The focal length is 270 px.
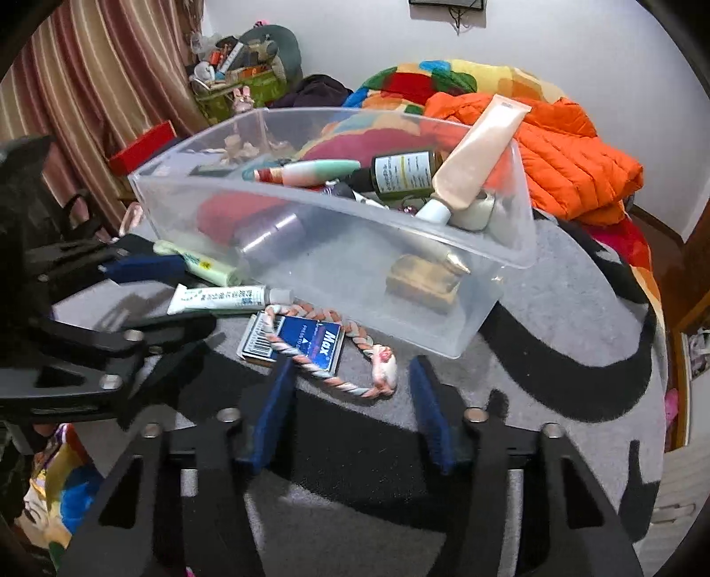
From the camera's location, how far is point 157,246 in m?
0.19

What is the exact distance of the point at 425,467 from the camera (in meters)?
0.10

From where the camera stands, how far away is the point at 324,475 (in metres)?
0.10

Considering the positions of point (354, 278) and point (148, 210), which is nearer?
point (354, 278)

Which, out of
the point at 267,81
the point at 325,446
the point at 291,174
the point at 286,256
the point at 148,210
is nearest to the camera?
the point at 325,446

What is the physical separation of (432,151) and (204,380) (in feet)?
0.68

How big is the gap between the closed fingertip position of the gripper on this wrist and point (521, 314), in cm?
10.7

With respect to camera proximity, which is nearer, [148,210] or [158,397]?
[158,397]

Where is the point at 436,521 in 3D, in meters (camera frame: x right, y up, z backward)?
(0.035, -0.092, -0.078)

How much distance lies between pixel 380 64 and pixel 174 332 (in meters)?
1.82

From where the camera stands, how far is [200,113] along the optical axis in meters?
1.37

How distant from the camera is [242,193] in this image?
0.350 ft

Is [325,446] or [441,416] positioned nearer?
[441,416]

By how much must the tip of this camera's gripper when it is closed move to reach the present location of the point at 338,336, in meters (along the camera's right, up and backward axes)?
(-0.006, 0.016, -0.006)

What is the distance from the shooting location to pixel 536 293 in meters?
0.15

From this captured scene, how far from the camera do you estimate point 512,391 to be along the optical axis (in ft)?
0.37

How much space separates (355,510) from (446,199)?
0.18m

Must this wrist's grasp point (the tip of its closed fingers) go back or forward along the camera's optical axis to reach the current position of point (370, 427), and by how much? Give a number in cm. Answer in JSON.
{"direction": "back", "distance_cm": 2.0}

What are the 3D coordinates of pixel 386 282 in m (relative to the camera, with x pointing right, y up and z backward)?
(0.015, 0.005, -0.110)

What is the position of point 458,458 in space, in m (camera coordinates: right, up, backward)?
(0.029, -0.044, -0.060)

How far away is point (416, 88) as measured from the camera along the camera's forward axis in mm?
591

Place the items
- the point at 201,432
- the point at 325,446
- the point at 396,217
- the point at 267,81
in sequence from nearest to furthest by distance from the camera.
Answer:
the point at 201,432, the point at 396,217, the point at 325,446, the point at 267,81

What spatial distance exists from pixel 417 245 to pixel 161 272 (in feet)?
0.53

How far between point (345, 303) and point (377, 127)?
0.534 feet

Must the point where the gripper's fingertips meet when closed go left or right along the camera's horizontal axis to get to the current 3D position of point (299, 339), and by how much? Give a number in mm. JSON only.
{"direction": "left", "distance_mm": 25}

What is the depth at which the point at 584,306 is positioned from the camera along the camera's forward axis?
13.6 cm

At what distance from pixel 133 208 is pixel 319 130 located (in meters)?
0.72
